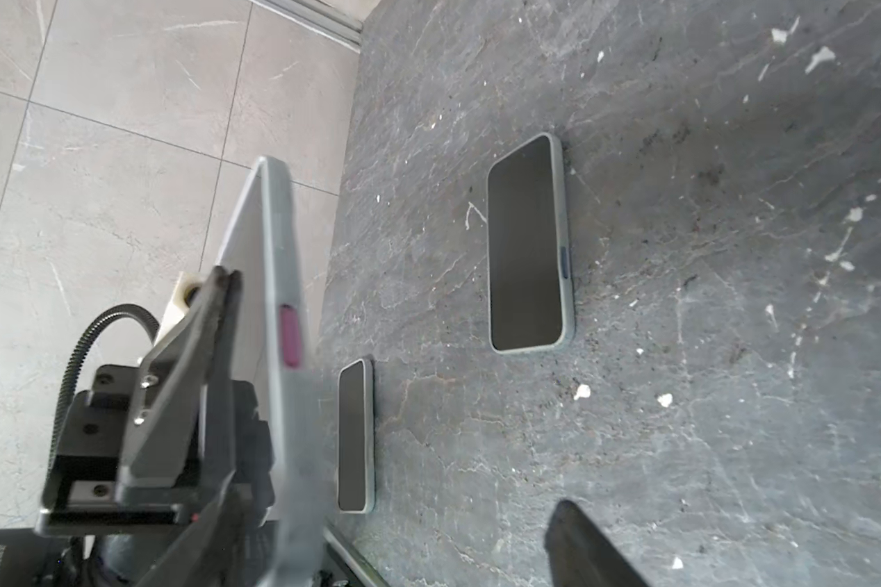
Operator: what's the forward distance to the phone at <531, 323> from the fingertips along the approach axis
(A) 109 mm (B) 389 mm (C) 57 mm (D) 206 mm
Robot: D
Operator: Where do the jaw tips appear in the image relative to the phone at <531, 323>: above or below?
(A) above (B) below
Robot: B
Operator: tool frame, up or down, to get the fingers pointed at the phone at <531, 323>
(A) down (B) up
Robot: A
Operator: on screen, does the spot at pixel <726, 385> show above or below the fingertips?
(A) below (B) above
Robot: B
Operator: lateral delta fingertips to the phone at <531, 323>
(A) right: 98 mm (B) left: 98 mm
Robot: A
